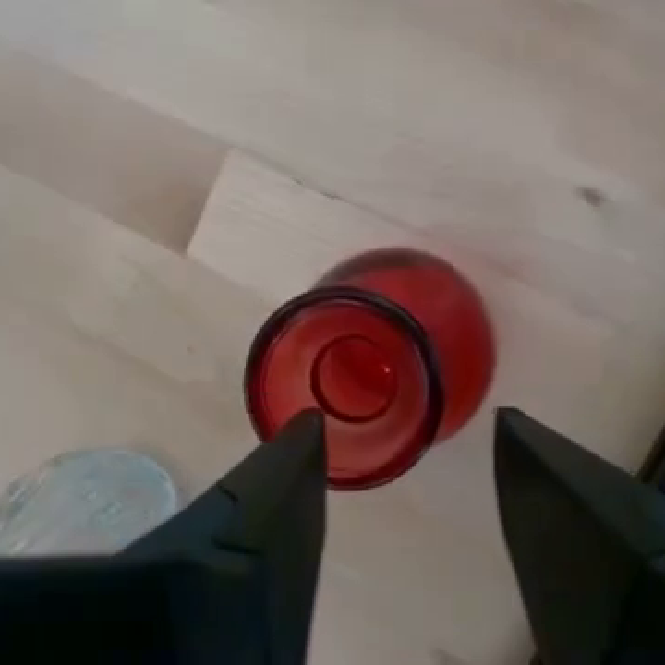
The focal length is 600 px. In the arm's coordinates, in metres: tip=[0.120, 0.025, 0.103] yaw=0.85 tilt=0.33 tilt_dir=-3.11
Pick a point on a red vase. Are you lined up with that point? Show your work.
Red vase: pixel (368, 366)
Going straight down, the gripper lands at: (430, 407)
Error right in the image: about -0.014 m
Error up in the image: about 0.007 m
Image right, in the arm's axes = (cos(yaw), sin(yaw)) = (cos(0.85), sin(0.85)) = (0.660, 0.751)
Image up, in the arm's axes = (-sin(yaw), cos(yaw)) = (-0.751, 0.660)
Move = error right * image right + error up * image up = -0.014 * (0.660, 0.751) + 0.007 * (-0.751, 0.660) = (-0.014, -0.006) m
Target = tip + move = (0.120, 0.025) + (-0.014, -0.006) = (0.106, 0.019) m
Distance to move = sqrt((-0.014)^2 + (-0.006)^2) = 0.015 m
Lined up (within 0.02 m)? 0.015 < 0.02, so yes
